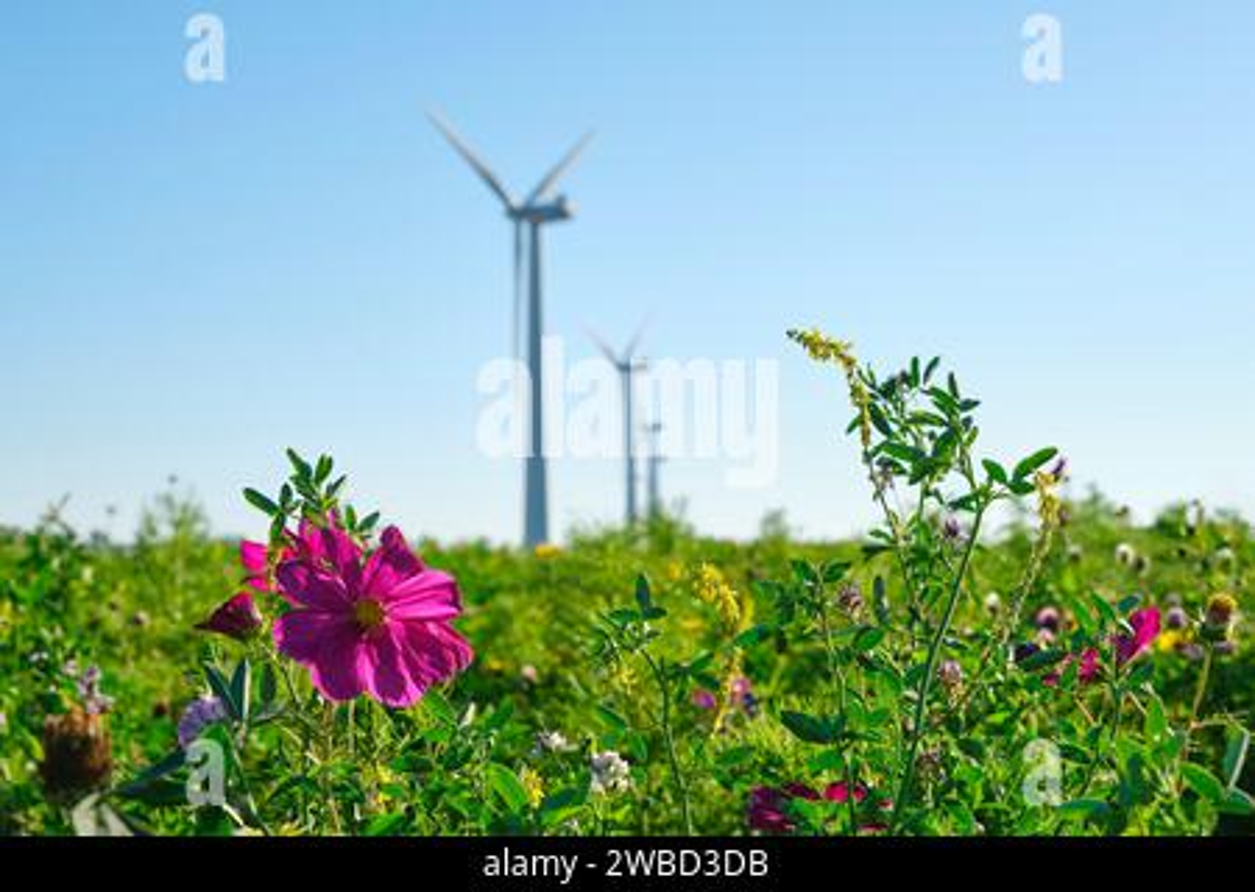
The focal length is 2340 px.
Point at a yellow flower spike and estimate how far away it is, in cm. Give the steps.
Position in the image: (849, 369)
Edge pixels: (812, 330), (871, 441)
Apparent size = √((871 − 812)² + (441 − 330)²) = 126 px
True size ≈ 5.0 cm
Distance from the camera = focal length × true size / apparent size = 2340 × 5.0 / 126 = 92.9 cm
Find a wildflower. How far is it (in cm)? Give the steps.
Position in the image: (369, 620)
Edge pixels: (277, 572), (464, 667)
Apparent size = √((464 − 277)² + (667 − 572)²) = 210 px
True size ≈ 8.1 cm
Distance from the camera = focal length × true size / apparent size = 2340 × 8.1 / 210 = 90.3 cm
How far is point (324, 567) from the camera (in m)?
0.92
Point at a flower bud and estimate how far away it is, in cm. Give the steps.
Position in the image: (76, 754)
Edge pixels: (68, 795), (82, 709)
Apparent size = √((82 − 68)² + (795 − 709)²) = 87 px
True size ≈ 2.9 cm
Distance from the camera = focal length × true size / apparent size = 2340 × 2.9 / 87 = 78.0 cm
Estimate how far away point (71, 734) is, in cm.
78.4
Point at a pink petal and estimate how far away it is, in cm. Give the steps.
Position in the image: (324, 650)
Edge pixels: (288, 614), (363, 689)
Apparent size = √((363 − 288)² + (689 − 614)²) = 106 px
True size ≈ 4.1 cm
Distance from the camera = focal length × true size / apparent size = 2340 × 4.1 / 106 = 90.5 cm
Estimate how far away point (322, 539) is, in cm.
91.7
